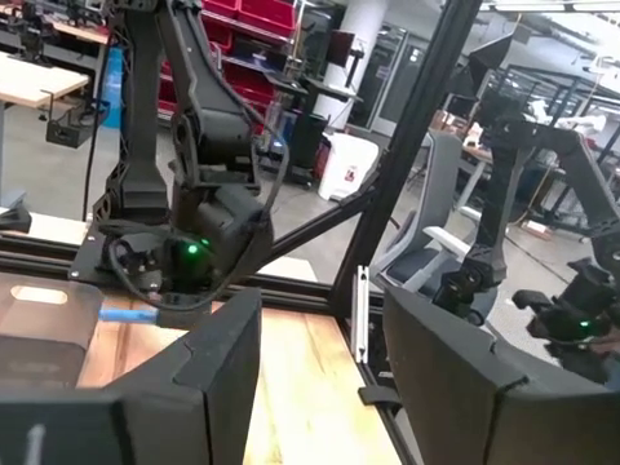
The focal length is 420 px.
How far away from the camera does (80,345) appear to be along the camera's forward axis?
1.589 ft

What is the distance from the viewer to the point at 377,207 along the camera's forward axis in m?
0.64

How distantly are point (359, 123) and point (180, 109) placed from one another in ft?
15.08

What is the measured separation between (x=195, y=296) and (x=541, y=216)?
5387 millimetres

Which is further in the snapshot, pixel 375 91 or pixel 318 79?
pixel 375 91

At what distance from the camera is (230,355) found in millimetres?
70

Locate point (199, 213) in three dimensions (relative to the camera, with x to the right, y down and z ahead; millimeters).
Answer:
(-108, -18, 402)

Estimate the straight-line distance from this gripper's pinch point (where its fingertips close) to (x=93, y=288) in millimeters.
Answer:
436

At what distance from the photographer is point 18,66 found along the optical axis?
183.0 cm

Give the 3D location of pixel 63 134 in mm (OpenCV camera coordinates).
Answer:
(-1055, -418, 1729)

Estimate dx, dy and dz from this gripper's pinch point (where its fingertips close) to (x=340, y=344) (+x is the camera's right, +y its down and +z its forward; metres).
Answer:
(0.043, 0.159, 0.563)

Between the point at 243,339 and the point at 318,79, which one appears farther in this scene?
the point at 318,79

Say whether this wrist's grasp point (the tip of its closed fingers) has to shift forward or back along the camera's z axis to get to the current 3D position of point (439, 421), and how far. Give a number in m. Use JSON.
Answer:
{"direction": "back", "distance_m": 0.032}

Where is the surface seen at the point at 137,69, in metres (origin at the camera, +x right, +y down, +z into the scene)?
(-0.220, -0.208, 0.520)

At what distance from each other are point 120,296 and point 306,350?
28.2 cm

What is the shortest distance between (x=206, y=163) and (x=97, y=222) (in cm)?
26.2

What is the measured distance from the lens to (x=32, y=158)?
2.73 metres

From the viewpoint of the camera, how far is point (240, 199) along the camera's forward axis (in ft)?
1.29

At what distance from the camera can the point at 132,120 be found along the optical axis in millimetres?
531

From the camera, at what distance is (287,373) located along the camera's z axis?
1.863 feet

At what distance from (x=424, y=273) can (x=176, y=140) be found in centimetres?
145.8

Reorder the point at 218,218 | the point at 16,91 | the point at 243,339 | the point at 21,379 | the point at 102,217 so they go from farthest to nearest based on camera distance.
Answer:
1. the point at 16,91
2. the point at 102,217
3. the point at 21,379
4. the point at 218,218
5. the point at 243,339

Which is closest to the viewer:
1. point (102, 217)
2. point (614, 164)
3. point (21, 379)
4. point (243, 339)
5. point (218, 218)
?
point (243, 339)

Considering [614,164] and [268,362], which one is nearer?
[268,362]

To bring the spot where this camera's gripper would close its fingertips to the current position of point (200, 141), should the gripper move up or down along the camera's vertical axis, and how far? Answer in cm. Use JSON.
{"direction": "up", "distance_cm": 10.6}

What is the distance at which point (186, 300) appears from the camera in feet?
1.41

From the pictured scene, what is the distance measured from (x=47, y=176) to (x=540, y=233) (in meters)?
5.11
